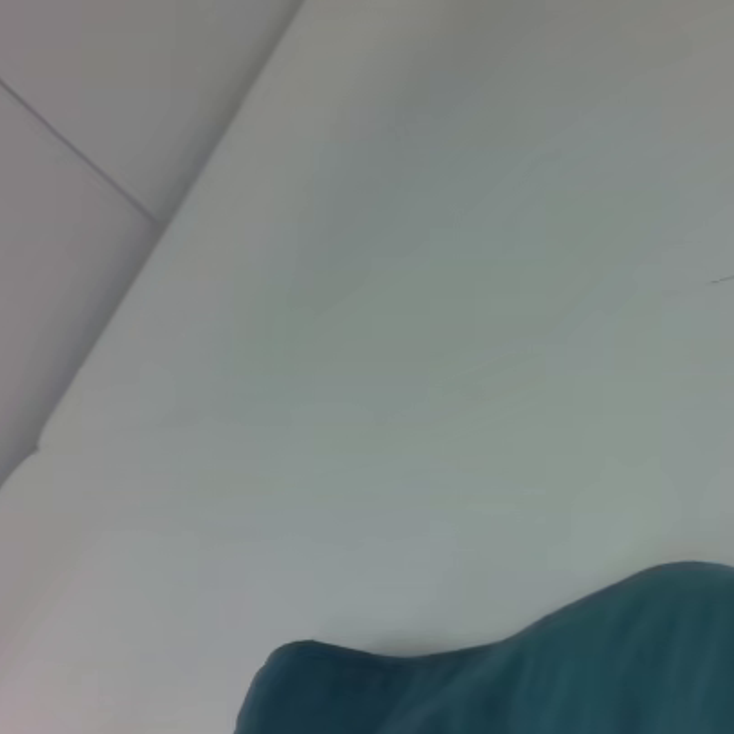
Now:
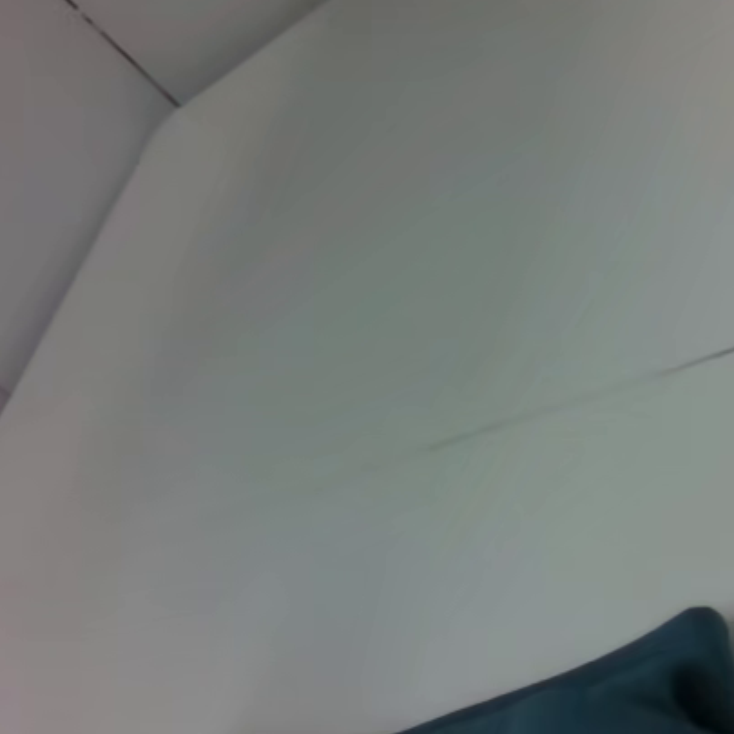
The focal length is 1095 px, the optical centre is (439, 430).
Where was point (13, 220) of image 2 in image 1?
[180, 41]
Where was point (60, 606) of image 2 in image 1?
[226, 443]
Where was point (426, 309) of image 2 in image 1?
[698, 126]
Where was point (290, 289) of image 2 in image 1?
[507, 112]
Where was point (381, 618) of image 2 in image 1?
[650, 476]
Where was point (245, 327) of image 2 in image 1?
[448, 155]
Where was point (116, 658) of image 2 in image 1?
[295, 502]
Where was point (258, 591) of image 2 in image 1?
[475, 438]
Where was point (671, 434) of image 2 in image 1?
out of view
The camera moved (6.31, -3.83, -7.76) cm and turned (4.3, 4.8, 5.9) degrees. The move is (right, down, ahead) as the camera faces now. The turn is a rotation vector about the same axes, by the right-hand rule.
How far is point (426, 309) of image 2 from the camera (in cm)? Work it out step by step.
Match in image 1: (698, 126)
Lens distortion: small
Corrected for the turn = (698, 126) rotated by (-4.3, -4.8, -5.9) degrees = (572, 197)
Disparity in x = 572 − 426 = 146 px
Pixels from centre = 572 − 439 = 133 px
Depth = (focal length × move right − pixels from centre × move ahead) / disparity = (1095 × 6.31 − 133 × (-7.76)) / 146 = (6909.45 − (-1032.08)) / 146 = 7941.53 / 146 = 54.4 cm
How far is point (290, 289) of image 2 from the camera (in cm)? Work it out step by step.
Match in image 1: (507, 112)
Lens distortion: small
Corrected for the turn = (507, 112) rotated by (-4.3, -4.8, -5.9) degrees = (387, 199)
Disparity in x = 387 − 290 = 97 px
Pixels from centre = 387 − 439 = -52 px
Depth = (focal length × move right − pixels from centre × move ahead) / disparity = (1095 × 6.31 − (-52) × (-7.76)) / 97 = (6909.45 − 403.52) / 97 = 6505.93 / 97 = 67.1 cm
